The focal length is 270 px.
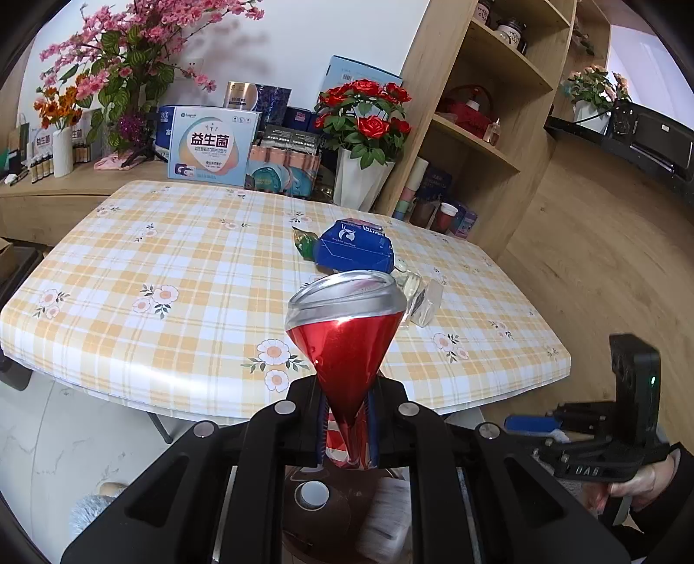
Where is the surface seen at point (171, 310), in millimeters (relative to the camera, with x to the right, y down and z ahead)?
(-222, 29, 289)

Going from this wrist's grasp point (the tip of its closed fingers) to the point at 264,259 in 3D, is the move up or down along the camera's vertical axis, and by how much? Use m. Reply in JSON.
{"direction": "up", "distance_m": 0.083}

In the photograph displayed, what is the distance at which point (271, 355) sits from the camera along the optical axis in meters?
0.297

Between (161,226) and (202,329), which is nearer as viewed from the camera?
(202,329)

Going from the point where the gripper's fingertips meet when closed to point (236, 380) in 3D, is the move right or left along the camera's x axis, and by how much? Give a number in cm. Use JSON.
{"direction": "left", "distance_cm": 11.5}

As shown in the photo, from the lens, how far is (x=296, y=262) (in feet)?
1.502

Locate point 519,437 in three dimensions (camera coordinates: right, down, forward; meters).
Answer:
(0.152, 0.129, 0.168)

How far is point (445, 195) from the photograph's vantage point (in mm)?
1080

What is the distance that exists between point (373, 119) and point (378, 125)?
0.093ft

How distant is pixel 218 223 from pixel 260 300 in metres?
0.236

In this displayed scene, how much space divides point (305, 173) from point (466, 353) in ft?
1.953

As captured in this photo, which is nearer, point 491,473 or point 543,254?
point 491,473

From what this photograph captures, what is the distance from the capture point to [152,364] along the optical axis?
0.226m

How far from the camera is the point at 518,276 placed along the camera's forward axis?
0.867 m

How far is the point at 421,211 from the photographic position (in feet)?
2.907

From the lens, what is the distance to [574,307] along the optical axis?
0.619 meters

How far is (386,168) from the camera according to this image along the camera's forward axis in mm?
730

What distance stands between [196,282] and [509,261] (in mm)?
1044

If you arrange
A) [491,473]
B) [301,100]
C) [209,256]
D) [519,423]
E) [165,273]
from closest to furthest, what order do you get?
[491,473]
[519,423]
[165,273]
[209,256]
[301,100]

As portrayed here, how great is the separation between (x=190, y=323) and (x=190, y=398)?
0.097 metres

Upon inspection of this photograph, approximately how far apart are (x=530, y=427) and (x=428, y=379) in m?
0.165

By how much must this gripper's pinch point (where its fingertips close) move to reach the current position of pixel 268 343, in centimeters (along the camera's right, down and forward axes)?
(-9.2, 3.2, 17.8)

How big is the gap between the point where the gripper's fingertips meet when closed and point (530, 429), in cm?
22.0

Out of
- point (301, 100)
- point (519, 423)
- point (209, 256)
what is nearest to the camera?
point (519, 423)

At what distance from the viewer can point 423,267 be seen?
1.992ft

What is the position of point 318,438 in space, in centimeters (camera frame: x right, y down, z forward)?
(-0.8, 4.3, 6.8)

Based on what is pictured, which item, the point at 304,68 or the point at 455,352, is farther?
the point at 304,68
